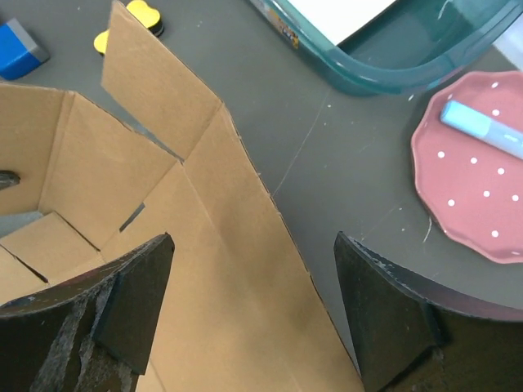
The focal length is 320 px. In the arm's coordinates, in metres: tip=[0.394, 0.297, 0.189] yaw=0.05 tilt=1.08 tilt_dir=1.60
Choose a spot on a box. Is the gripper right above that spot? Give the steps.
Box: pixel (246, 326)
Spot straight below the gripper: (253, 242)
Offset right in the image ≈ -0.002 m
Offset up in the image ≈ -0.043 m
Image right, in the arm's axes = (cos(yaw), sin(yaw)) = (cos(0.05), sin(0.05)) = (0.999, 0.050)
Image up, in the arm's axes = (-sin(yaw), cos(yaw)) = (-0.050, 0.999)
Move = offset right * image right + offset up * image up = -0.002 * (0.999, 0.050) + (-0.043) * (-0.050, 0.999) = (0.000, -0.043) m
Goal = tip + move = (0.394, 0.297) + (0.000, -0.043) = (0.394, 0.254) m
Length of the move = sqrt(0.000^2 + (-0.043)^2) = 0.043 m
Lined up (within 0.02 m)? 0.043 >= 0.02, so no
